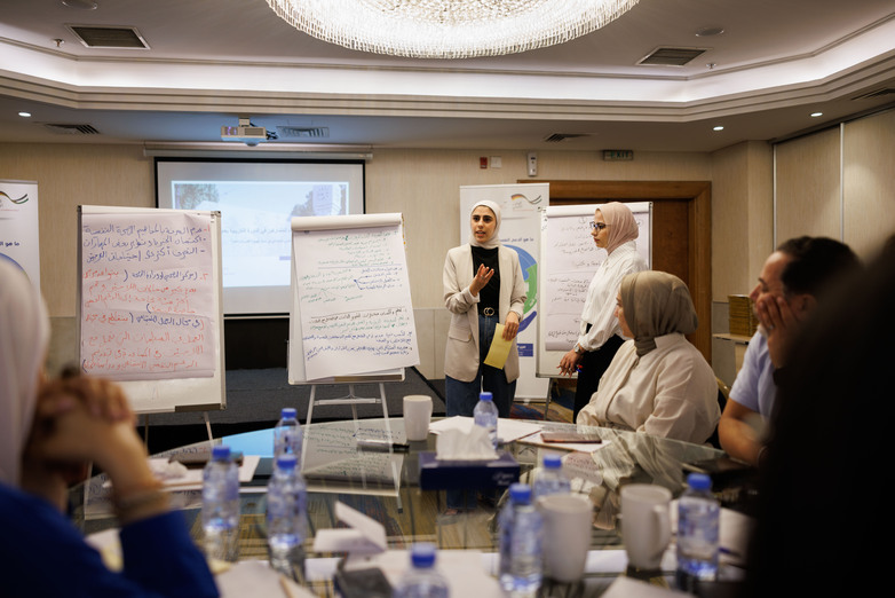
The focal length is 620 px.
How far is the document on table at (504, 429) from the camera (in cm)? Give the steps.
Opposite edges: (429, 427), (538, 432)
Real size across the line of sight: about 36.5 cm
Size in the image = sqrt((538 - 429)^2 + (432 - 427)^2) = 109 px
Distance from the camera = focal length * real size / size in the image = 620 * 36.5 / 109 = 207.6 cm
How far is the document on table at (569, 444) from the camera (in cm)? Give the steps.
Opposite edges: (516, 440), (607, 445)
Real size across the line of sight: about 27.4 cm
Size in the image = sqrt((607 - 516)^2 + (445 - 440)^2) = 91 px
Distance from the camera = focal length * real size / size in the image = 620 * 27.4 / 91 = 186.7 cm
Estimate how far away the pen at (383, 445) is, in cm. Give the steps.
Opposite edges: (356, 445), (409, 448)
Real size across the line of sight: about 16.7 cm
Size in the image = sqrt((409 - 356)^2 + (448 - 445)^2) = 53 px
Distance from the camera = focal length * real size / size in the image = 620 * 16.7 / 53 = 195.4 cm
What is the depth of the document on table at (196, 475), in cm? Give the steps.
Opposite edges: (154, 469), (257, 466)
Real size across the line of sight: about 25.8 cm
Size in the image = sqrt((257 - 154)^2 + (469 - 466)^2) = 103 px
Distance from the camera = focal length * real size / size in the image = 620 * 25.8 / 103 = 155.3 cm
